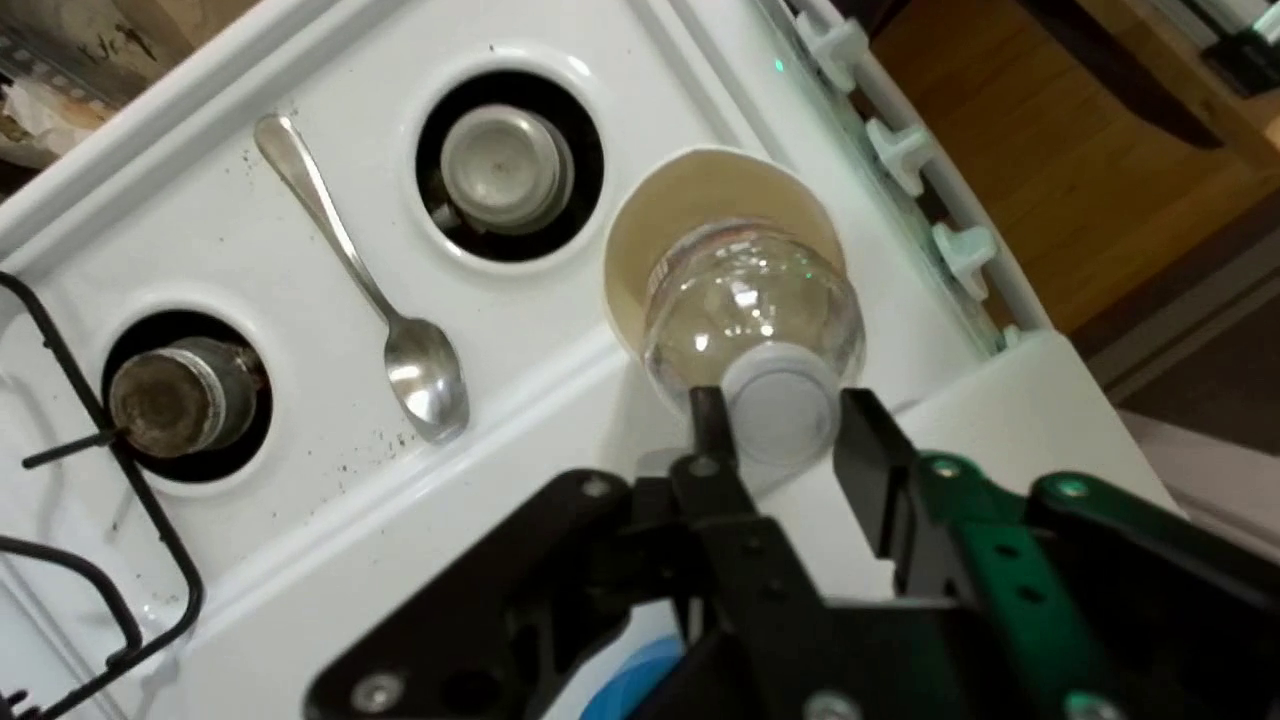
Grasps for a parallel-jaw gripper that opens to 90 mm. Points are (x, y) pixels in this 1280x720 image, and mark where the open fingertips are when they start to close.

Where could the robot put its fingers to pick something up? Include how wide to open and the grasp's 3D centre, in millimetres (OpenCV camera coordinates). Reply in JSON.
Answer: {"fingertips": [[471, 246], [541, 100]], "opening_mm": 84, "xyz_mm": [-73, -100, 387]}

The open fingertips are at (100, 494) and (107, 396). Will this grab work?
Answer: No

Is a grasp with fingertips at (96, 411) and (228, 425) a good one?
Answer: Yes

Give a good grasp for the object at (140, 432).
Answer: [[100, 458], [174, 339]]

